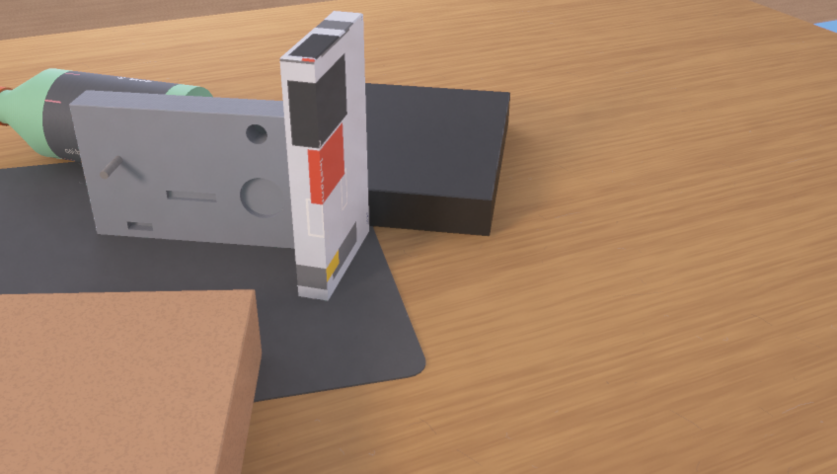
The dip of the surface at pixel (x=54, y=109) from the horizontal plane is 57 deg.
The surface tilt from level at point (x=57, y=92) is 35 deg.
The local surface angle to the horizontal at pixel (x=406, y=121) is 0 deg.
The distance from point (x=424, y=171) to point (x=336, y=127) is 0.124 metres.
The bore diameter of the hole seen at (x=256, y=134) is 0.013 metres.
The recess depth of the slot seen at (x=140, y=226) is 0.006 metres.
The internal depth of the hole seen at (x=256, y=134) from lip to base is 0.016 metres.
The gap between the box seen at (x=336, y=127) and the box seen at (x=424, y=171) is 0.005 metres.
